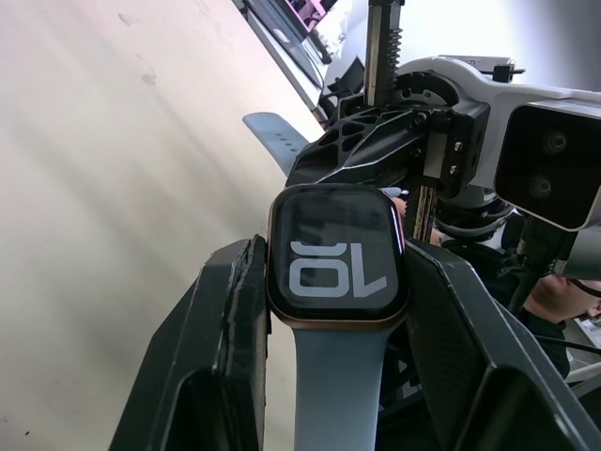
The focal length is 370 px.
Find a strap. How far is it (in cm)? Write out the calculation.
Position in the image: (339, 364)
Endpoints: (297, 390), (378, 390)
Span in the image = 378 - 297 = 81 px
True span ≈ 2.0 cm
Distance = focal length · true span / span in the image = 370 · 2.0 / 81 = 9.1 cm
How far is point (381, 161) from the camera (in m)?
0.123
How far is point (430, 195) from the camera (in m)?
0.159
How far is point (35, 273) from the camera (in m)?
0.118
